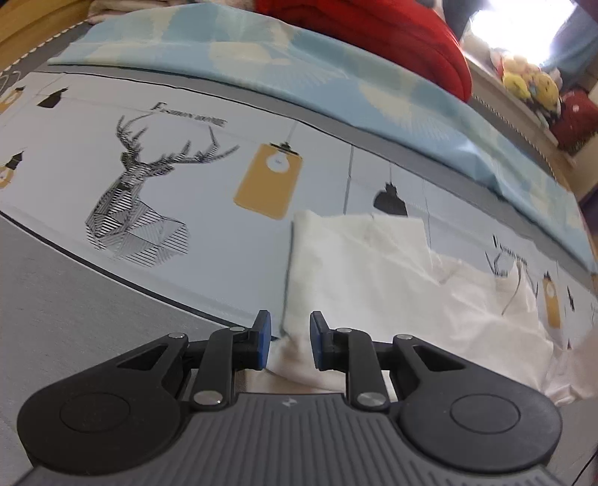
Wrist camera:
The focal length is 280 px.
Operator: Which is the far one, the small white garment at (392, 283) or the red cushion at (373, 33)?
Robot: The red cushion sits farther back.
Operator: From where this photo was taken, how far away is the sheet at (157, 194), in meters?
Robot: The camera is 0.279 meters from the sheet at (157, 194).
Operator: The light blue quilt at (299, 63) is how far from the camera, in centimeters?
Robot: 46.4 centimeters, roughly.
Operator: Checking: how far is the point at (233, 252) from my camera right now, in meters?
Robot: Approximately 0.272 meters.
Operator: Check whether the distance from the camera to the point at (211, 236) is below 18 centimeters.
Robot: No.
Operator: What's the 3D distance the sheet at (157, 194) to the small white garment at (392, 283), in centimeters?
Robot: It comes to 28.1 centimeters.
